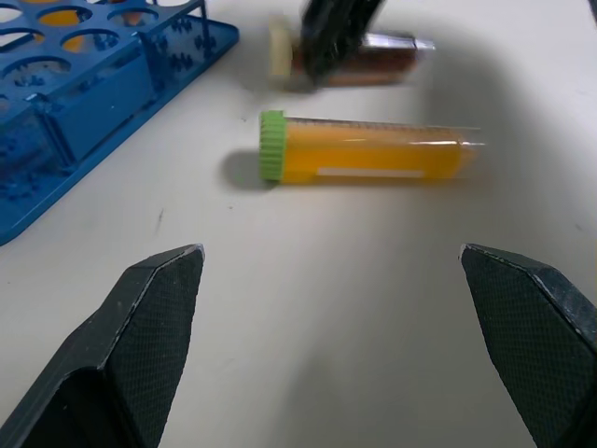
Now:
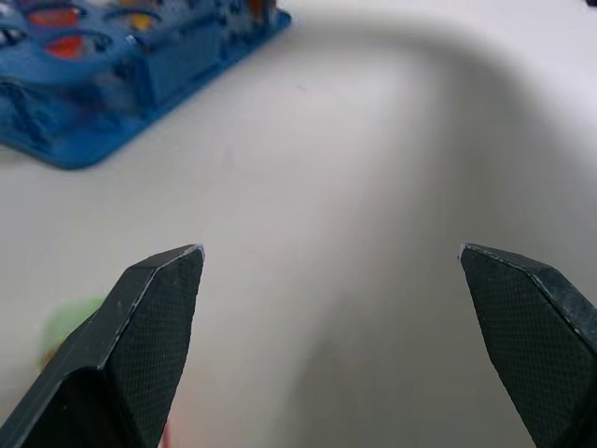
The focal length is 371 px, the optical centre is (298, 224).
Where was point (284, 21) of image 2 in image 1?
[231, 34]
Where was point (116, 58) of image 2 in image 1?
[14, 123]
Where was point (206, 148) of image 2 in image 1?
[137, 205]
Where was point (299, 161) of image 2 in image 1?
[239, 213]
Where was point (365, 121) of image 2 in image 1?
hidden
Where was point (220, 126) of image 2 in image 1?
[154, 175]
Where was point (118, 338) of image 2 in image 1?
on the gripper
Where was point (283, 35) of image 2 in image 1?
[228, 55]
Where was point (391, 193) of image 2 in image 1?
[339, 245]
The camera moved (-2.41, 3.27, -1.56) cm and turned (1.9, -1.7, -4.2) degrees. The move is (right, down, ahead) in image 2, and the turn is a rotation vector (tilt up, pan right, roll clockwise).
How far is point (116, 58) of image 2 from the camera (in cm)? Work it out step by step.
In image 1: (14, 123)
Lens distortion: small
Without the rotation = (14, 123) rotated by (-1.9, 1.7, 4.2) degrees = (41, 119)
Shift in x = 41 - 116 = -75 px
Pixels from centre = 41 - 298 = -257 px
Depth = (focal length * move right - pixels from centre * move ahead) / shift = (371 * (-2.41) - (-257) * (-1.56)) / (-75) = (-894.11 - 400.92) / (-75) = -1295.03 / (-75) = 17.3 cm
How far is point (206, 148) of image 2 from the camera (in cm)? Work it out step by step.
In image 1: (137, 205)
Lens distortion: small
Without the rotation = (137, 205) rotated by (-1.9, 1.7, 4.2) degrees = (152, 206)
Shift in y = 206 - 148 = 58 px
Pixels from centre = 206 - 224 = -18 px
Depth = (focal length * move down - pixels from centre * move ahead) / shift = (371 * 3.27 - (-18) * (-1.56)) / 58 = (1213.17 - 28.08) / 58 = 1185.09 / 58 = 20.4 cm
